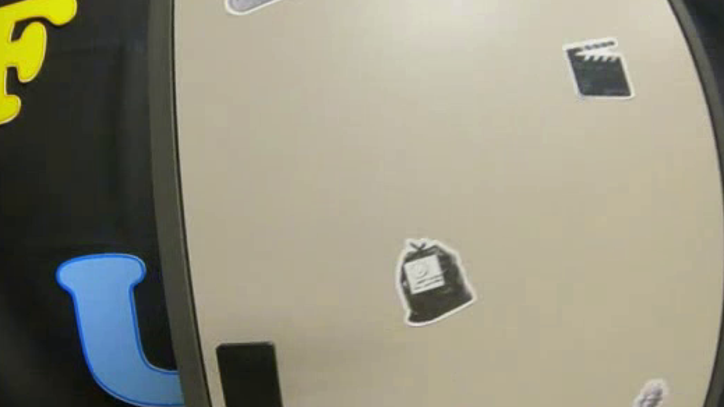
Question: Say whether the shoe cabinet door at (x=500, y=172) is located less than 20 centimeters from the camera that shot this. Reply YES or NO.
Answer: NO

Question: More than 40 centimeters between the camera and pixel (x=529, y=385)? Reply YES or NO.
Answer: NO

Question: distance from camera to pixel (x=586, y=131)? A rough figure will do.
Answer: 25 centimeters

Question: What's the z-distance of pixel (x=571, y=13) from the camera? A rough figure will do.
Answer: 26 centimeters

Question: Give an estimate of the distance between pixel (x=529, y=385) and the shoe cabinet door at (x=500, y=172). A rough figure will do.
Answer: 15 centimeters

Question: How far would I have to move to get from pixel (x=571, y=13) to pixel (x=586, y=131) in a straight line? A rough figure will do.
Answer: 9 centimeters

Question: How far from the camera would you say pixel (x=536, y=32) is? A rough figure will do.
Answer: 26 centimeters

